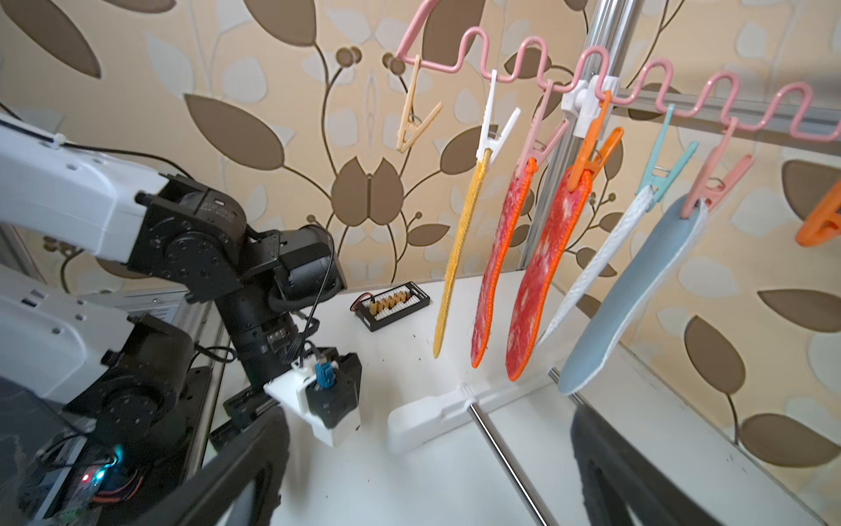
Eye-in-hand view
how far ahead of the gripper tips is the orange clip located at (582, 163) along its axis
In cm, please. 20.5
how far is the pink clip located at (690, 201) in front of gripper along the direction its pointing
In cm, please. 18.7
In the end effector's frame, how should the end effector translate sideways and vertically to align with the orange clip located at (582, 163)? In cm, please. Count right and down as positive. [13.4, -4.1]
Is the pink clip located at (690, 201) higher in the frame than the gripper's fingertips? yes
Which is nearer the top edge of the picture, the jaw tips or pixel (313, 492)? the jaw tips
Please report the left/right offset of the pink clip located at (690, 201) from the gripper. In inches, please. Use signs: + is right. 8.8
